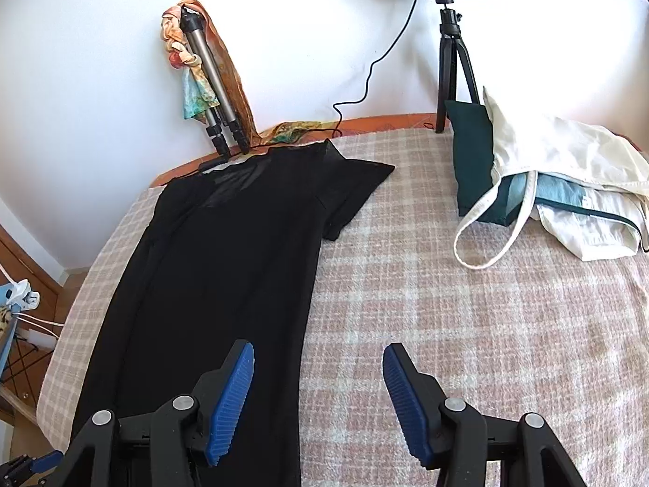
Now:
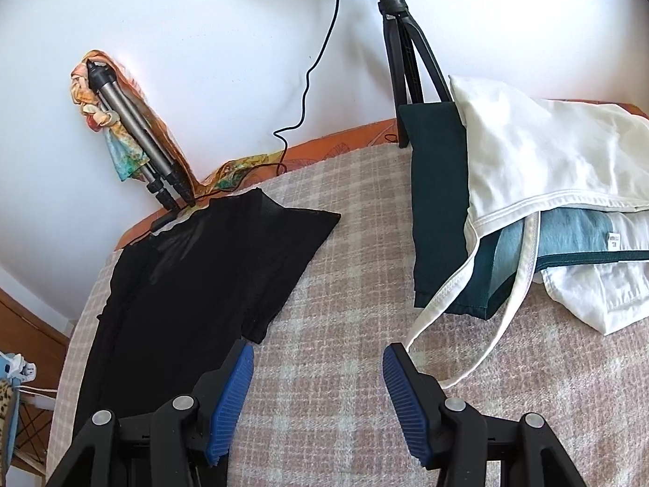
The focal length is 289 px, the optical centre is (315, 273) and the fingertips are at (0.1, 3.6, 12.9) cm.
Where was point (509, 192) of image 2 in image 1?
[519, 157]
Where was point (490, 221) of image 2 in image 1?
[507, 169]
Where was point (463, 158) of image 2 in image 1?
[490, 136]
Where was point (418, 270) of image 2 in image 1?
[460, 196]
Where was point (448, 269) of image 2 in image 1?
[480, 193]
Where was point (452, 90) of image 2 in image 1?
[484, 97]
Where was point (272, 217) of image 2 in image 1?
[333, 164]
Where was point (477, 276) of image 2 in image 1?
[499, 200]
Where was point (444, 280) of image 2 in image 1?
[479, 198]
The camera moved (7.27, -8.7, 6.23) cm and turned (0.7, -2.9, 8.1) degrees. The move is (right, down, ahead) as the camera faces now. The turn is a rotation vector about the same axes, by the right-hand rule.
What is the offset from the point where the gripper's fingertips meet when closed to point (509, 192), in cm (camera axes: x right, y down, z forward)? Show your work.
Same point in image 1: (519, 157)
Lens distortion: too large to triangulate
Depth by eye: about 13.5 cm
Right of the camera: about 11.2 cm
Down from the camera: about -4.7 cm
Offset = (right, down, depth) - fingertips = (11.2, -4.7, 13.5) - (0.1, 3.6, 12.9) = (11.1, -8.3, 0.6) cm
Between the fingers? no
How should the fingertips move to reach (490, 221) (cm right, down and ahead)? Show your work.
Same point in image 1: (507, 169)
Lens distortion: too large to triangulate
Depth by eye: about 13.6 cm
Right of the camera: about 9.6 cm
Down from the camera: about -2.9 cm
Offset = (right, down, depth) - fingertips = (9.6, -2.9, 13.6) - (0.1, 3.6, 12.9) = (9.5, -6.5, 0.7) cm
Between the fingers? no
